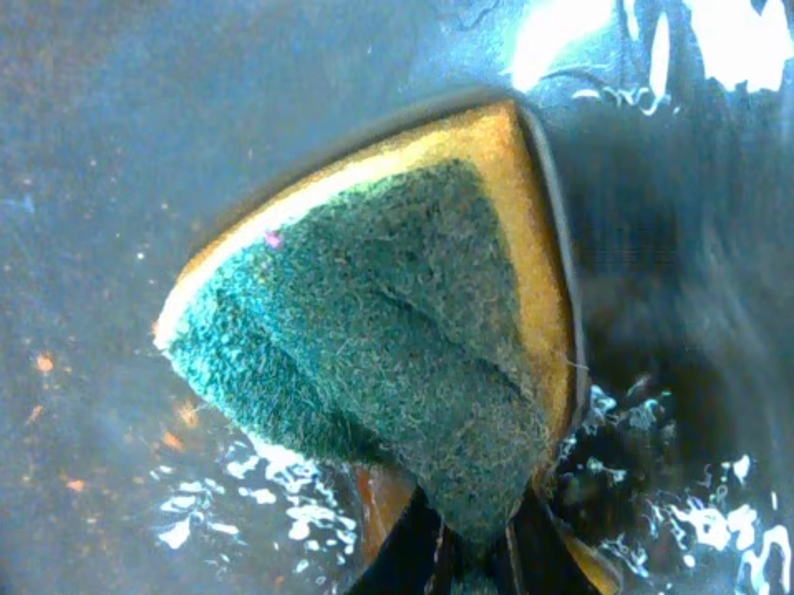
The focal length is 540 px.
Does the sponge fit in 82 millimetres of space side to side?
Yes.
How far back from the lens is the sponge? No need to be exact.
About 75 millimetres.
